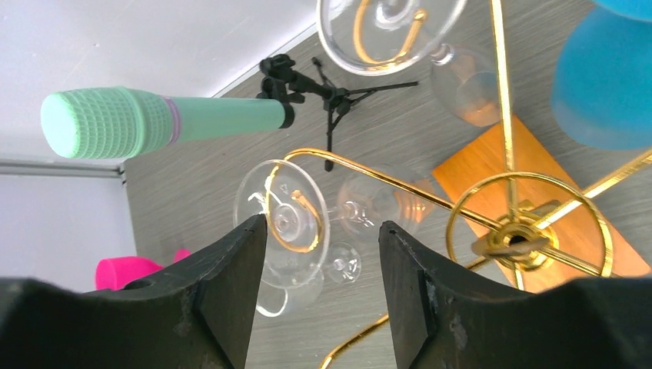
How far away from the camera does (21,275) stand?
0.728 metres

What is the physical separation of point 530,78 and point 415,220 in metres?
0.229

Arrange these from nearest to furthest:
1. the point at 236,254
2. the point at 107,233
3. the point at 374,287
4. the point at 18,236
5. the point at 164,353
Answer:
the point at 164,353, the point at 236,254, the point at 374,287, the point at 18,236, the point at 107,233

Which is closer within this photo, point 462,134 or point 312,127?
point 462,134

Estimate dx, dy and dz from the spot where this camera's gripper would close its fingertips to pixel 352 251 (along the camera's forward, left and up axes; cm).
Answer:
(37.8, -4.2, -8.8)

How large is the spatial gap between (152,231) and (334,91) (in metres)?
0.626

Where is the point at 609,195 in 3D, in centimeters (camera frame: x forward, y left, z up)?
(36.0, -30.8, -1.1)

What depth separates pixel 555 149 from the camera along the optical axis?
0.385 m

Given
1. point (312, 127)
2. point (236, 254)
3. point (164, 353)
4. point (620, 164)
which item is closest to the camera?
point (164, 353)

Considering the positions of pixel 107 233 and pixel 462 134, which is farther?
pixel 107 233

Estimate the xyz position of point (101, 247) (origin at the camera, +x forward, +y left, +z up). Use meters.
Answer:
(0.874, 0.602, -0.166)

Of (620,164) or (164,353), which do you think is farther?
(620,164)

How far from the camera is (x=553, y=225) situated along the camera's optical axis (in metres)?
0.369

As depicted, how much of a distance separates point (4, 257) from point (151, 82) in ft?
1.694

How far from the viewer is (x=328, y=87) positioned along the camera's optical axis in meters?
0.461

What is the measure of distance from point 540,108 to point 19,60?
73.2 cm

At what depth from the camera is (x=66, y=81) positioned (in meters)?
0.565

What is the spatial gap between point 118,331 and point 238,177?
63.4cm

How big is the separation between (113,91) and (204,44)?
0.421 meters

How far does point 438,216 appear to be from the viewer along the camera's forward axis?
456mm

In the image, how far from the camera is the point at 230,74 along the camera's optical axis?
2.189 ft

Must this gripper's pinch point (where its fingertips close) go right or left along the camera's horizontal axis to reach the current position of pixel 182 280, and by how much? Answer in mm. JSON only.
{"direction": "left", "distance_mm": 31}

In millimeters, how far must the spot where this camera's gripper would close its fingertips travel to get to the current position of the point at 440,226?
347

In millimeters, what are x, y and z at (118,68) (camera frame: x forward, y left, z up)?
(568, 362, 201)

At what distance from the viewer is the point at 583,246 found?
1.161 ft

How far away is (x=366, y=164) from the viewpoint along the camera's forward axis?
51.6 centimetres

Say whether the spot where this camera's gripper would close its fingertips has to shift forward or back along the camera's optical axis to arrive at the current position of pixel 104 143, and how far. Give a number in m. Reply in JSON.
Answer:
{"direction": "forward", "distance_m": 0.041}
